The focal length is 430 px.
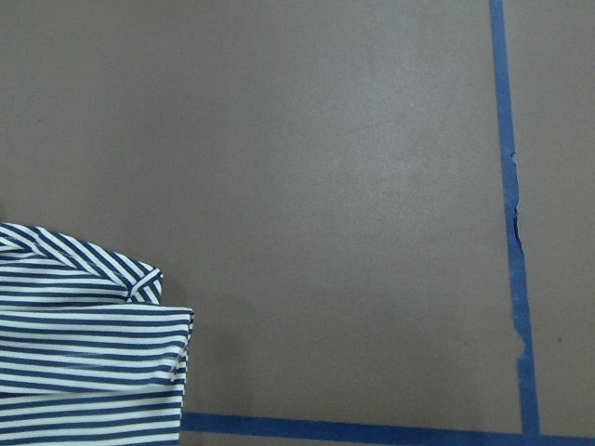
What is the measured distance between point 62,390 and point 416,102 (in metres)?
0.287

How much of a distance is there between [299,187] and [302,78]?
3.34 inches

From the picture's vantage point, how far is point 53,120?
30.5cm

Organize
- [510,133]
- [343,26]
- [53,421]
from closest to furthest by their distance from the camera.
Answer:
[53,421] < [510,133] < [343,26]

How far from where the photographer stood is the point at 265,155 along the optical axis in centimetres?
29.4

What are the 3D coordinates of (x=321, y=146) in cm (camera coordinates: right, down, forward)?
(1.6, -5.2, 29.6)

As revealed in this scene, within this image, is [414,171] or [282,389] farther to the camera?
[414,171]

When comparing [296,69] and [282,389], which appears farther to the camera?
[296,69]

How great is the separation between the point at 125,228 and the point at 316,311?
13.5 cm

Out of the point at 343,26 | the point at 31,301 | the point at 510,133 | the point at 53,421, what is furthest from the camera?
the point at 343,26

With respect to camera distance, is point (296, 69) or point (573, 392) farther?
point (296, 69)

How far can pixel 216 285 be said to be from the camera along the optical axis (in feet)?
0.877

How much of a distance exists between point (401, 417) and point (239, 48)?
0.893 ft

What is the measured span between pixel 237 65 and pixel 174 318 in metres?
0.186

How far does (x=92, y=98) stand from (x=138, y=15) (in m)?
0.078

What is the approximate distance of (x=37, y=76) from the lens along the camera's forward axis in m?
0.316

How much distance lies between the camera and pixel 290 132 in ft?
0.981

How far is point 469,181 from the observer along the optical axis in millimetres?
286

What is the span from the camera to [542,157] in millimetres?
291

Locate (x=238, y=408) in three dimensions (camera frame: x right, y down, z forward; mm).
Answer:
(-34, 107, 246)

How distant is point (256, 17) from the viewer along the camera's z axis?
32.9cm

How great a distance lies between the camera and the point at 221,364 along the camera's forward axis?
25.3cm

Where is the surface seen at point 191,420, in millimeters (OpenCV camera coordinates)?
(-61, 113, 244)
